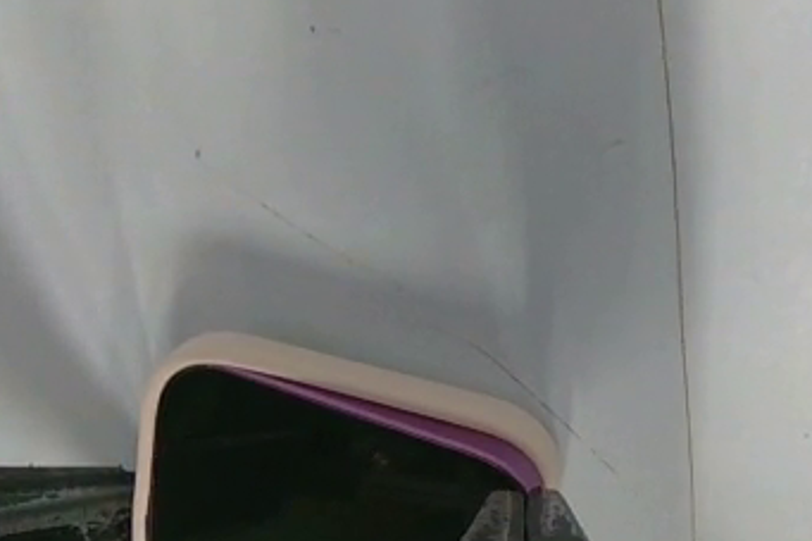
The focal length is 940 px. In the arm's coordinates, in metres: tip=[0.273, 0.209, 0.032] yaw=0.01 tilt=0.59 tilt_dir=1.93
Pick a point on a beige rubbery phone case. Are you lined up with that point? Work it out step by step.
Beige rubbery phone case: at (217, 351)
Spot straight below the gripper: (555, 450)
Gap right in the image ≈ -0.062 m
Gap up in the image ≈ 0.018 m
Image right, in the arm's axes = (cos(yaw), sin(yaw)) = (cos(0.01), sin(0.01)) = (1.000, 0.010)
Image up, in the arm's axes = (-sin(yaw), cos(yaw)) = (-0.010, 1.000)
Move = gap right × image right + gap up × image up = -0.062 × (1.000, 0.010) + 0.018 × (-0.010, 1.000) = (-0.062, 0.017) m
Target = tip + move = (0.273, 0.209) + (-0.062, 0.017) = (0.211, 0.226) m
Length of the move = √((-0.062)² + 0.017²) = 0.064 m
Lined up (within 0.02 m)? 0.064 ≥ 0.02, so no
